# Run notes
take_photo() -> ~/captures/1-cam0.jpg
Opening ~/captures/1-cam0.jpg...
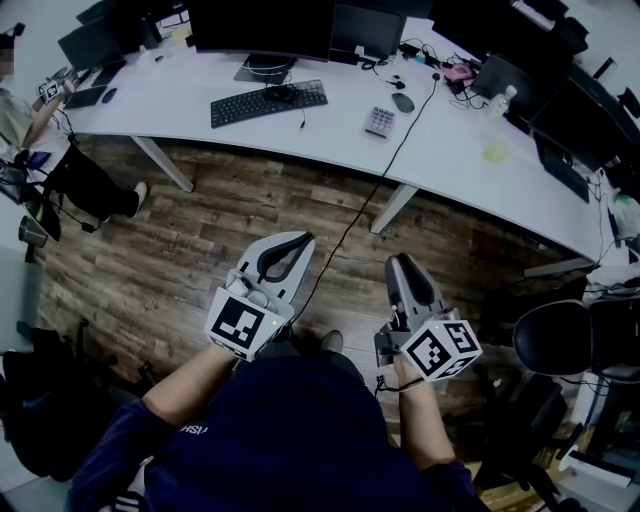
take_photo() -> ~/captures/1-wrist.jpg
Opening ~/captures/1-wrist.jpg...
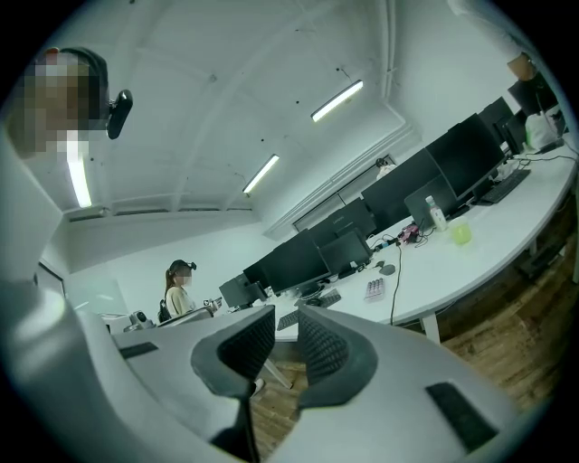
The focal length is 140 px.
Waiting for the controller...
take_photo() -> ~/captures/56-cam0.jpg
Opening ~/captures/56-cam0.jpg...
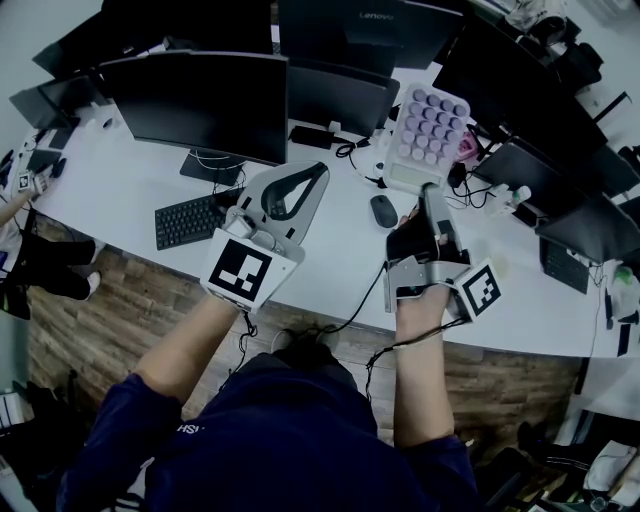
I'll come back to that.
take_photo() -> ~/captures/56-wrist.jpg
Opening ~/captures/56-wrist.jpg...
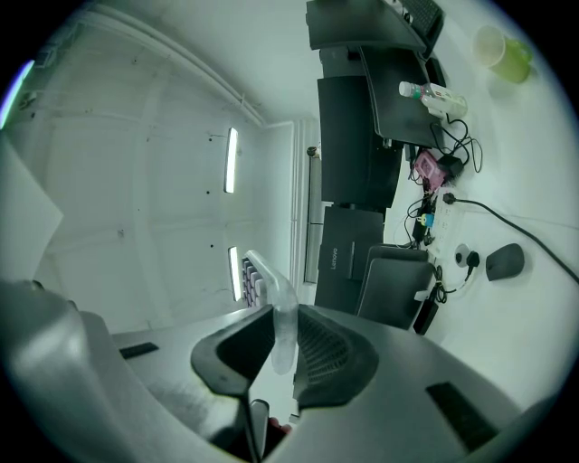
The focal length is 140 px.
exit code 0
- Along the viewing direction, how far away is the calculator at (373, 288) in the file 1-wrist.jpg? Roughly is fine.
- 53 centimeters
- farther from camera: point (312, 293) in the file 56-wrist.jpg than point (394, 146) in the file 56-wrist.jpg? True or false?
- True
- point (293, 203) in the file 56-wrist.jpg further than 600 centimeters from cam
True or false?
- False
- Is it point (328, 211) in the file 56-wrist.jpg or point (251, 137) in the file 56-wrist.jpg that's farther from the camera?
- Point (251, 137) in the file 56-wrist.jpg
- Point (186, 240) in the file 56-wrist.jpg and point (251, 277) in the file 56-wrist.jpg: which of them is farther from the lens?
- Point (186, 240) in the file 56-wrist.jpg
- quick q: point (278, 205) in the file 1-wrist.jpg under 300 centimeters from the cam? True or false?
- False
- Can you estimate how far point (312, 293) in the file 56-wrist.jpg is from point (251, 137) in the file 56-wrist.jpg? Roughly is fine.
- 440 centimeters
